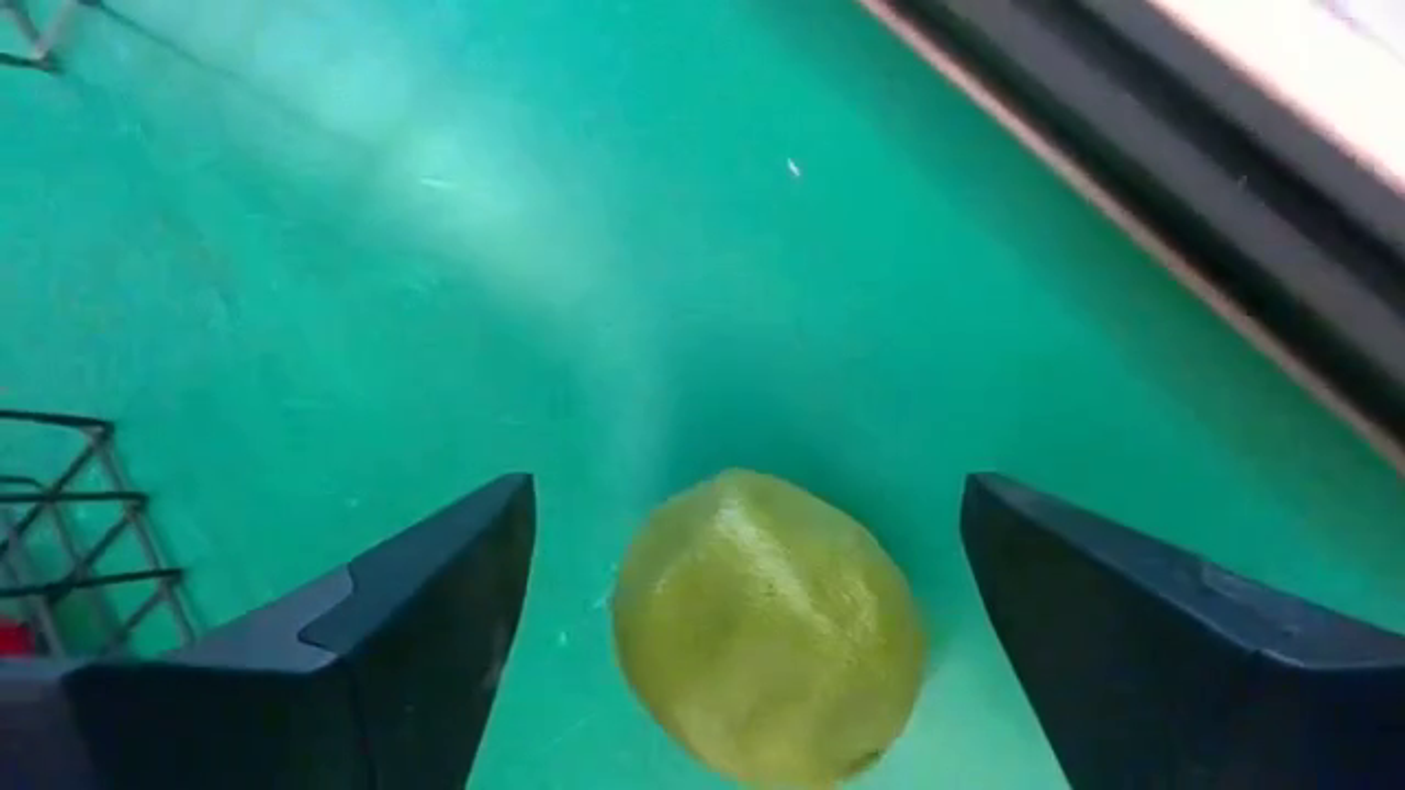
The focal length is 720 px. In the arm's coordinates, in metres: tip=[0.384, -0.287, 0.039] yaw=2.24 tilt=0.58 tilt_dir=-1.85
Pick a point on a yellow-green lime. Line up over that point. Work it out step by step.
Yellow-green lime: at (769, 626)
Going straight down, the gripper lands at: (784, 514)
Offset right in the picture ≈ -0.002 m
Offset up in the picture ≈ -0.017 m
Picture right, in the arm's axes = (cos(yaw), sin(yaw)) = (cos(2.24), sin(2.24)) = (-0.620, 0.784)
Picture up, in the arm's axes = (-sin(yaw), cos(yaw)) = (-0.784, -0.620)
Move = offset right × picture right + offset up × picture up = -0.002 × (-0.620, 0.784) + (-0.017) × (-0.784, -0.620) = (0.015, 0.009) m
Target = tip + move = (0.384, -0.287) + (0.015, 0.009) = (0.399, -0.278) m
Distance to move = √(0.015² + 0.009²) = 0.017 m
Lined up before moving (within 0.02 m)? 0.017 < 0.02, so yes
